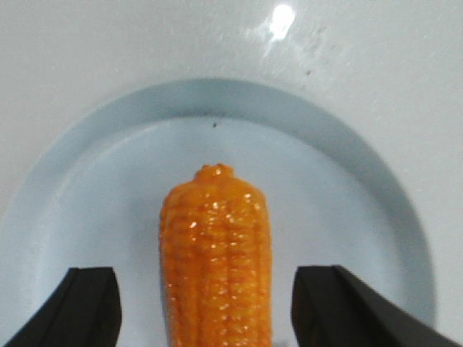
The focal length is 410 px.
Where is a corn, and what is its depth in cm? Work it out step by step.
Position in the image: (215, 249)
Opposite edges: (162, 280), (270, 280)
Size in pixels = 270 - 162 = 108 px
True size ≈ 4.2 cm
Distance = focal length × true size / size in pixels = 410 × 4.2 / 108 = 15.9 cm
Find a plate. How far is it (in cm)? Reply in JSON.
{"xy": [57, 215], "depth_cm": 19.4}
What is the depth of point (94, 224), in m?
0.193
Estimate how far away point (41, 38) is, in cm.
20.3
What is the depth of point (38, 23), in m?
0.203
